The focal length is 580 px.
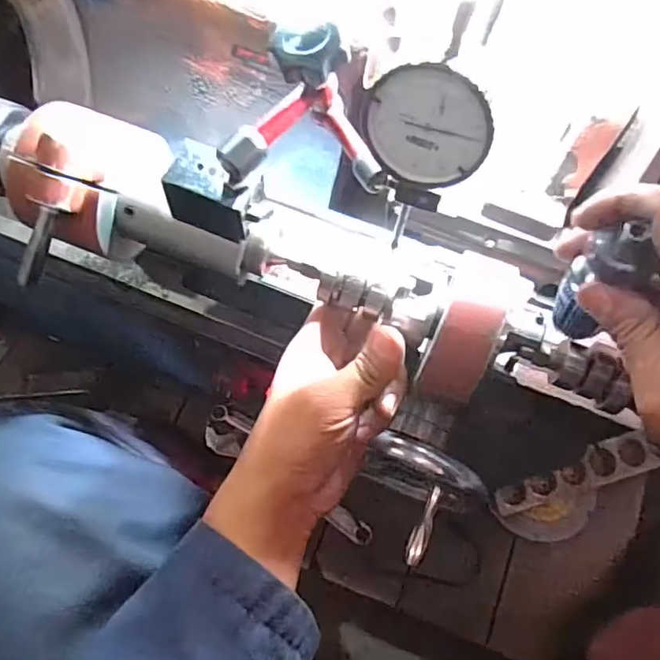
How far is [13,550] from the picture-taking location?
0.328 metres

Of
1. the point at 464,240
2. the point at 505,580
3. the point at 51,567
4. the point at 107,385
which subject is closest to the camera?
the point at 51,567

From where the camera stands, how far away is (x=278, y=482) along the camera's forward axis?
311 mm

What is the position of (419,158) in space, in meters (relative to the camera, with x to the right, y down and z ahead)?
(0.039, -0.076, 0.257)

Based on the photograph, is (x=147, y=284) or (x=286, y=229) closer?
(x=286, y=229)

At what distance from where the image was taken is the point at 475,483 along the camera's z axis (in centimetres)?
41.7

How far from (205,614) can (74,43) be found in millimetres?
465

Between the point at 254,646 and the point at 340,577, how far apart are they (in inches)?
22.77

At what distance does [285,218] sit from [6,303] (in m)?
0.734

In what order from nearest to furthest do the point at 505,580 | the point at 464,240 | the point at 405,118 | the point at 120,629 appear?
the point at 405,118
the point at 120,629
the point at 464,240
the point at 505,580

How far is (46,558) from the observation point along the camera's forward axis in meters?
0.333

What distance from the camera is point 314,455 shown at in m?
0.312

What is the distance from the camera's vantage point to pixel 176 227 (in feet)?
1.121

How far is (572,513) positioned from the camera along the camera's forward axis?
829 millimetres

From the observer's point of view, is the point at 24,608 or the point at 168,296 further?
the point at 168,296

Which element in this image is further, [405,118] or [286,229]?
[286,229]

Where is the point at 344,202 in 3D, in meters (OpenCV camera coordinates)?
(0.013, -0.114, 0.521)

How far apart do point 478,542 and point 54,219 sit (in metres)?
0.732

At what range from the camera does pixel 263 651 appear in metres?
0.304

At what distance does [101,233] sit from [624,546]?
2.787 ft

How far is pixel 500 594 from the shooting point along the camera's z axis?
2.728 feet

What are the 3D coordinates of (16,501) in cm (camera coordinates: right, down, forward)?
(-17.9, 9.8, 33.4)

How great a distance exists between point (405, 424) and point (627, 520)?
0.579 m
